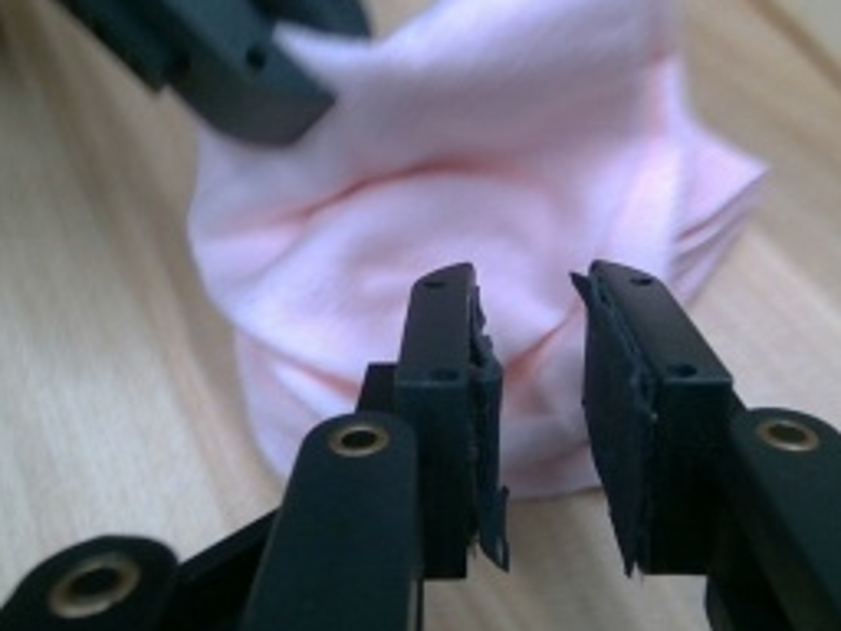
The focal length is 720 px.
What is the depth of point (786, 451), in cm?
6.3
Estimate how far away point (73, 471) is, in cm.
12.0
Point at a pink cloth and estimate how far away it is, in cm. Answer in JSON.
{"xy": [484, 208], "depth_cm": 10.4}
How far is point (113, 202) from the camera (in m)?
0.148
